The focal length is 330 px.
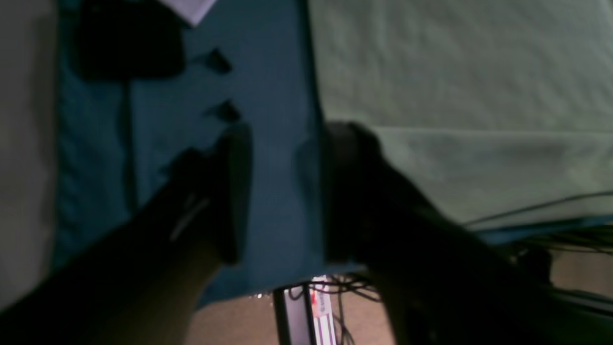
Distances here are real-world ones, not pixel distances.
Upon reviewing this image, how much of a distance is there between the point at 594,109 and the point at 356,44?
0.945 ft

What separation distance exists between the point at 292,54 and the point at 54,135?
15.6 cm

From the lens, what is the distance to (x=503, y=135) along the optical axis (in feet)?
0.998

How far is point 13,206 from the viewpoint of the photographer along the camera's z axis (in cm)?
17.0

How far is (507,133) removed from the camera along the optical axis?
306 millimetres

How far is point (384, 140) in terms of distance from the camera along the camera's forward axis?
0.841 feet

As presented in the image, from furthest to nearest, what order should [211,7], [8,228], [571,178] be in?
[571,178], [211,7], [8,228]

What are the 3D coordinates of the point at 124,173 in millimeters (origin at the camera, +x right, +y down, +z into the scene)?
(-105, 0, 188)

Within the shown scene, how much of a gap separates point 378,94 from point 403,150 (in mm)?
48

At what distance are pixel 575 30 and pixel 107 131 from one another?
0.462 meters

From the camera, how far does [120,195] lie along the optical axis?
186mm

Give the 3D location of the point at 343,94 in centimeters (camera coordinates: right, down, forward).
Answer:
(2.8, -5.8, 25.1)

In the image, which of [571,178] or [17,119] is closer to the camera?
[17,119]

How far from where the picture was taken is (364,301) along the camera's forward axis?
1058mm

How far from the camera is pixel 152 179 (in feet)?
0.633

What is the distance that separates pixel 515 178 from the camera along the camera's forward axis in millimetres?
307

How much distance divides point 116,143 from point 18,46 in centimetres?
7.4

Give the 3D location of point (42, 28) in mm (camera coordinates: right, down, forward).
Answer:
(-150, -82, 183)

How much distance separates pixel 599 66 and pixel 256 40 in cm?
38.8

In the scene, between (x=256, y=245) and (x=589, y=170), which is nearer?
(x=256, y=245)

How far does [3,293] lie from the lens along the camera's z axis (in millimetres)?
165

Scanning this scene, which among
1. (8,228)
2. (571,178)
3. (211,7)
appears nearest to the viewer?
(8,228)
